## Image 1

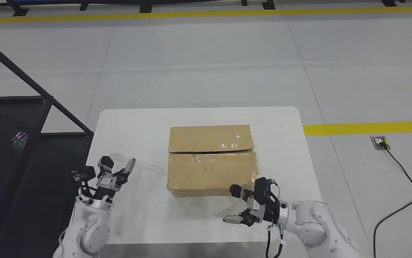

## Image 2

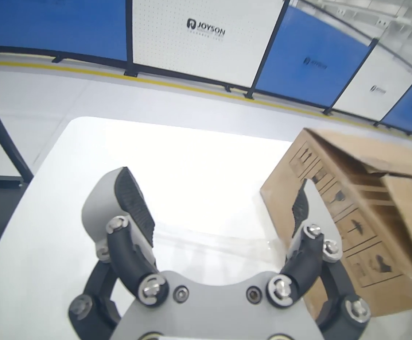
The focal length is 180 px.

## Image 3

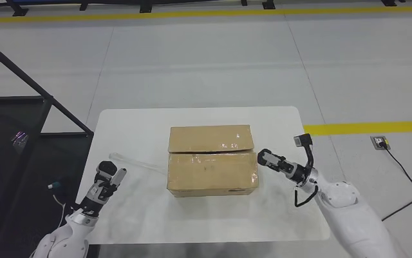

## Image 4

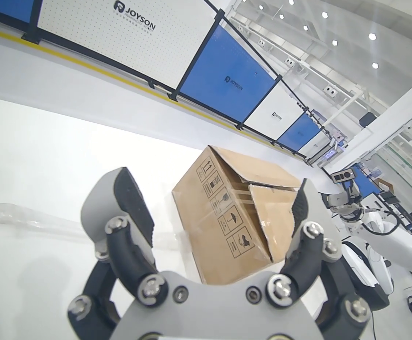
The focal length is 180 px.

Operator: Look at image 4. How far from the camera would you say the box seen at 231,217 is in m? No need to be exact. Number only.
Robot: 0.3
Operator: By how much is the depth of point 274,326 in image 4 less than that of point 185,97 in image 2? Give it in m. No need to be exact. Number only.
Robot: 1.9
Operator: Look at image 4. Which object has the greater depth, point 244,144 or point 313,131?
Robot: point 313,131
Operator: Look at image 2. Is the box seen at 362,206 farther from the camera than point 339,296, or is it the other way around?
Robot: box seen at 362,206
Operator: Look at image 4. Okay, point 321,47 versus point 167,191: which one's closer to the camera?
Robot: point 167,191
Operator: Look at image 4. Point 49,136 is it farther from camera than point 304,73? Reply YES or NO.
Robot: NO
